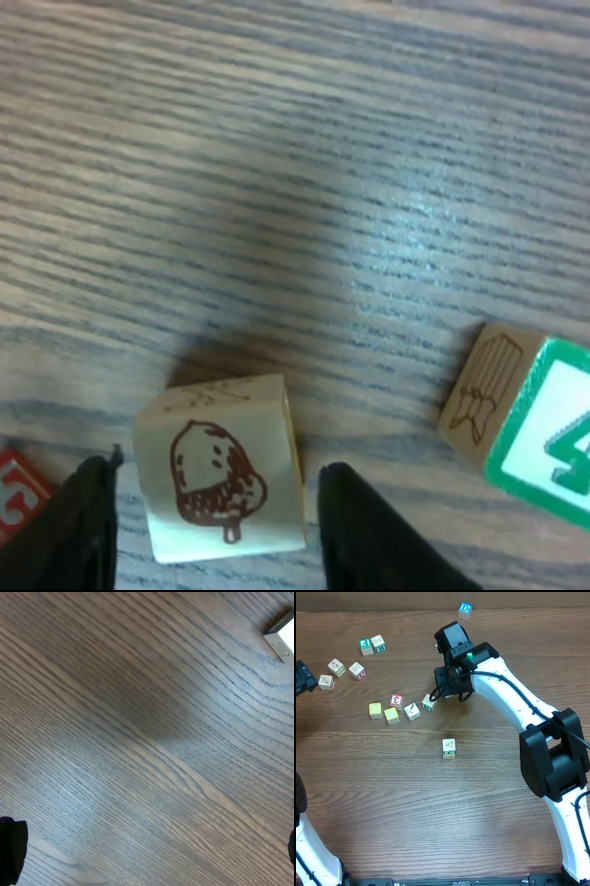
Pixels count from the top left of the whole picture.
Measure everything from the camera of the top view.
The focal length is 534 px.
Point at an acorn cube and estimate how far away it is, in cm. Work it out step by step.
Position in the image: (210, 459)
Opposite edges: (140, 482), (298, 459)
Apparent size = √((298 - 140)² + (482 - 459)²) = 160 px
True size ≈ 3.1 cm
Depth = focal length · true size / apparent size = 534 · 3.1 / 160 = 10.3 cm
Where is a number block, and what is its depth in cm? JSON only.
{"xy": [574, 438], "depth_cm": 9.5}
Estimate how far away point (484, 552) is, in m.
0.127
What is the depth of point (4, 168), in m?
0.137
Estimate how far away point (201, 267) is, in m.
0.132
